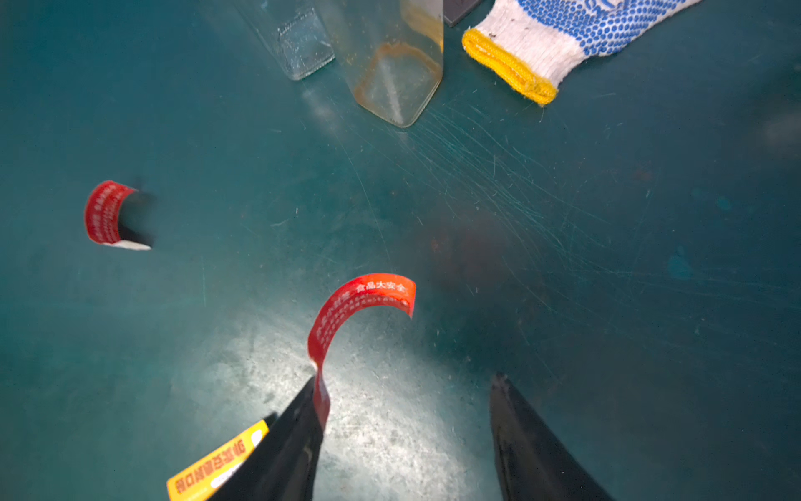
Question: To aim the TCP right at the yellow-orange label at [193, 486], is that up or down in the image?
Answer: down

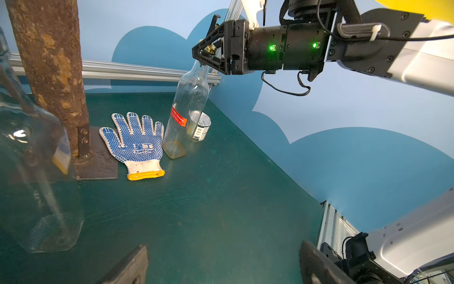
Question: To aim the TCP right at the bottle at [191, 95], is that up or down in the image?
Answer: up

